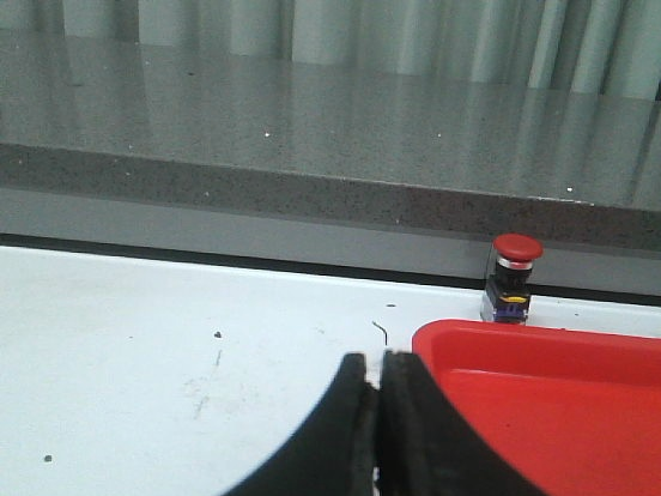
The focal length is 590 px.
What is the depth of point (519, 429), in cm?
38.0
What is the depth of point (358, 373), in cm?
11.3
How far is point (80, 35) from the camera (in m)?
1.100
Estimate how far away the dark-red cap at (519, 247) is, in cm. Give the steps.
Physical size ≈ 3.8 cm
Edge pixels: (493, 245), (542, 249)
Size in the image = √((542 - 493)² + (249 - 245)²) = 49 px
Distance from the camera = focal length × physical size / size in the image = 590 × 3.8 / 49 = 45.8 cm
